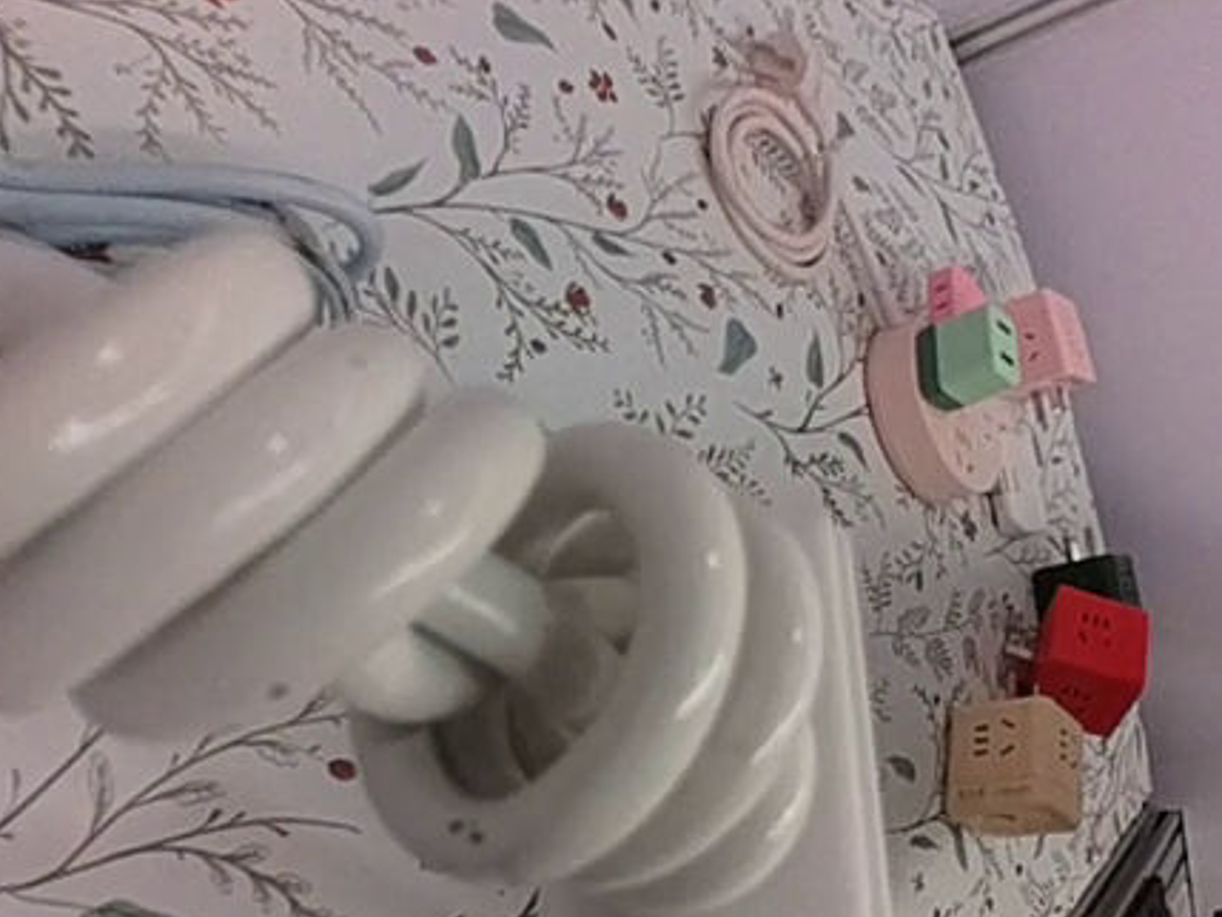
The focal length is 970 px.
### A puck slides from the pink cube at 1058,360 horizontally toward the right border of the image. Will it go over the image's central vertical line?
no

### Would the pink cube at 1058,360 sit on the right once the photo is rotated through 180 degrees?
no

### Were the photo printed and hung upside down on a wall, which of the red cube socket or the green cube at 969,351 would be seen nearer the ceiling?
the red cube socket

